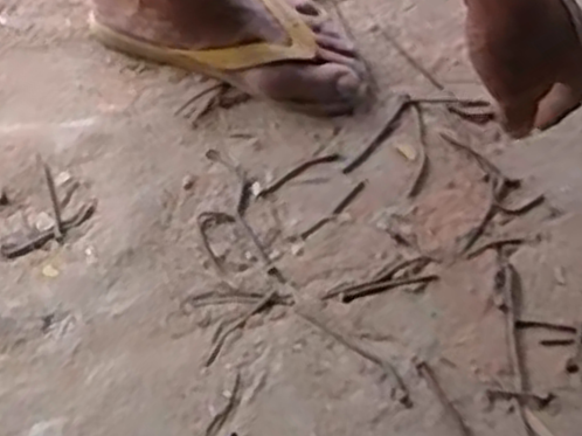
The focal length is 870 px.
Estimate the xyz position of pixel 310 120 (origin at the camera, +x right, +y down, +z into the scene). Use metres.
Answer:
(0.016, -0.081, 0.730)

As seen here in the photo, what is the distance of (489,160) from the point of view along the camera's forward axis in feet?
2.37

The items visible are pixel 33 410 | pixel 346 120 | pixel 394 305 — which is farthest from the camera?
pixel 346 120

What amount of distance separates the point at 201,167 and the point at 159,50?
0.13 m

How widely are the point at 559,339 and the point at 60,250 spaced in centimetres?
36.8

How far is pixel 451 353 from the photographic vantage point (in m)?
0.62

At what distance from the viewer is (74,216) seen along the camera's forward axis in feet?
2.16

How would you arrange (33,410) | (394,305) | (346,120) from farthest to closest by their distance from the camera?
(346,120), (394,305), (33,410)

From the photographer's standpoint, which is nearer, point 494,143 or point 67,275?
point 67,275

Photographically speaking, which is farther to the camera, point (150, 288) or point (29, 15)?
point (29, 15)

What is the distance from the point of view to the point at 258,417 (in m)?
0.58

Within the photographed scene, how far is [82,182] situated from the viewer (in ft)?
2.20

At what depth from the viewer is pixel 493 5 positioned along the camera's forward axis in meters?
0.48

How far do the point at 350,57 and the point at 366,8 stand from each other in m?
0.09

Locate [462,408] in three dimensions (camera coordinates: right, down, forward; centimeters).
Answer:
(11.6, 12.9, 60.0)

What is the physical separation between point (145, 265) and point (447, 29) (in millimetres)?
358

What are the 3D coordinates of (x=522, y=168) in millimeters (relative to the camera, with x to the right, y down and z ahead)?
(190, -40, 723)

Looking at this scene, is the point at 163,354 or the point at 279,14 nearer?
the point at 163,354

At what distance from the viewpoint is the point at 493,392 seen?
23.99 inches

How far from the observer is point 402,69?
776 millimetres

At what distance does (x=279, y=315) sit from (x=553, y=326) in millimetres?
198

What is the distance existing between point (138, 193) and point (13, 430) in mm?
197

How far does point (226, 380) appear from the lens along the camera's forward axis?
1.950ft
